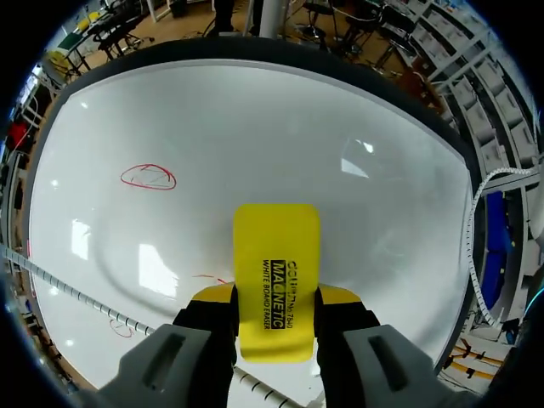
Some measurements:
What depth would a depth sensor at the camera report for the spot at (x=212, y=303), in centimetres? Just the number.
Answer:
7.7
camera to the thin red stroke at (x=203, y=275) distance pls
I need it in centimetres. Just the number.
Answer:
12.3
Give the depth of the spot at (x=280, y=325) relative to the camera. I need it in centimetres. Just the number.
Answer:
9.0
